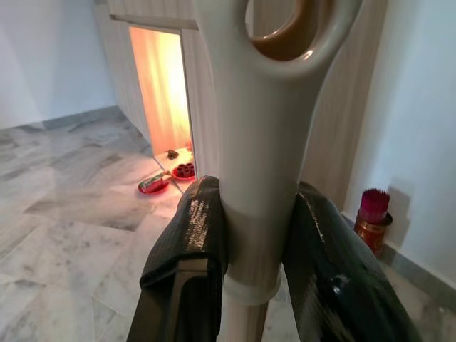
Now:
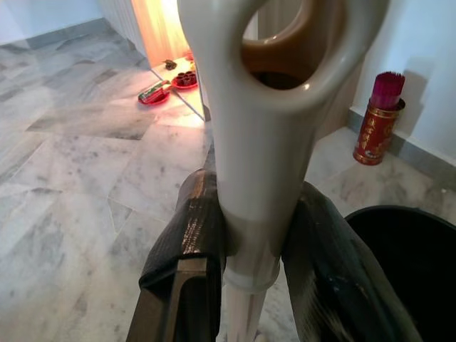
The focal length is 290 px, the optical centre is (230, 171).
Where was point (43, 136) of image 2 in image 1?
[39, 220]
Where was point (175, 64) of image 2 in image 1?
[177, 154]
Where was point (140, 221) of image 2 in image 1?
[122, 328]
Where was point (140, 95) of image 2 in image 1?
[140, 184]
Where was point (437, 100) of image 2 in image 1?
[423, 218]
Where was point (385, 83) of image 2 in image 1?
[372, 199]
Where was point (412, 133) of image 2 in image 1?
[402, 245]
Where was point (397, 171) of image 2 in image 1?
[390, 283]
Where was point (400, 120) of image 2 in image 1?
[389, 234]
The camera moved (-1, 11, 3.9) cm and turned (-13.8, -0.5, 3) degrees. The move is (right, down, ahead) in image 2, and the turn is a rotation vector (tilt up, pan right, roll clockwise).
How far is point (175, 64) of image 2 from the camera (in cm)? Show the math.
Same point in image 1: (177, 154)
Lens distortion: small
Without the rotation = (177, 154) rotated by (13.8, 0.5, -3) degrees = (175, 85)
Shift in y = 85 − 64 = 21 px
Pixels from centre = 85 − 171 = -86 px
Depth = (focal length × move down − pixels from centre × move ahead) / shift = (290 × 11 − (-86) × 3.9) / 21 = (3190 − (-335.4)) / 21 = 3525.4 / 21 = 167.9 cm
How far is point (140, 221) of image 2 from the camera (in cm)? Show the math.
Same point in image 1: (122, 328)
Lens distortion: small
Without the rotation = (122, 328) rotated by (13.8, 0.5, -3) degrees = (141, 251)
Shift in y = 251 − 221 = 30 px
Pixels from centre = 251 − 171 = 80 px
Depth = (focal length × move down − pixels from centre × move ahead) / shift = (290 × 11 − 80 × 3.9) / 30 = (3190 − 312) / 30 = 2878 / 30 = 95.9 cm
